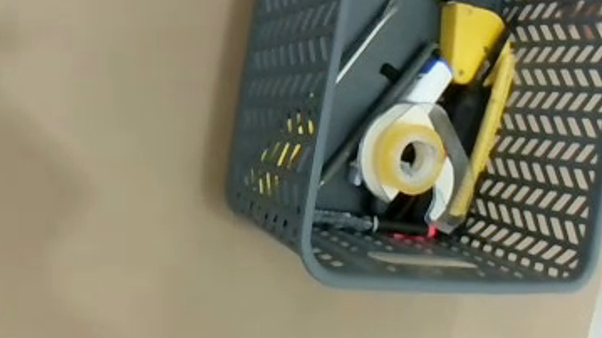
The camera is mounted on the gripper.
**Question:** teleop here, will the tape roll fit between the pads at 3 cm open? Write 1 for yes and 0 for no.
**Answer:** 0

